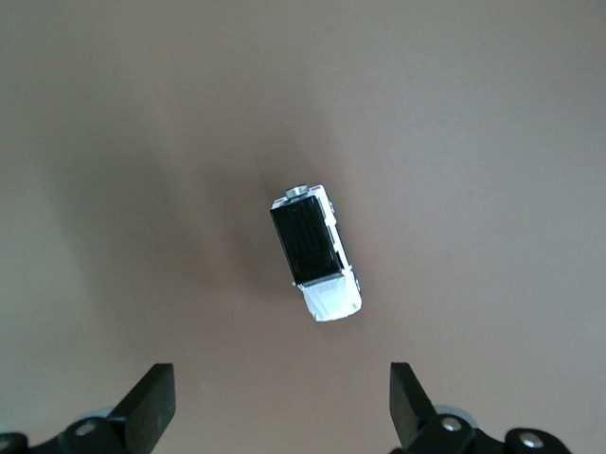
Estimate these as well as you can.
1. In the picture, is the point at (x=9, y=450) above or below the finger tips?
The point at (x=9, y=450) appears below the finger tips in the picture.
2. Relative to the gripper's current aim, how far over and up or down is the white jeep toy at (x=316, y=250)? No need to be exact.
The gripper is lined up with the white jeep toy at (x=316, y=250) once it moves 0.02 meters right and 0.03 meters up.
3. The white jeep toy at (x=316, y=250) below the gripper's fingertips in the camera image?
No.
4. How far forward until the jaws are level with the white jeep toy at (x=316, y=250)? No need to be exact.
Projected onto the approach axis, the distance from the fingertips to the white jeep toy at (x=316, y=250) comes to 0.15 meters.
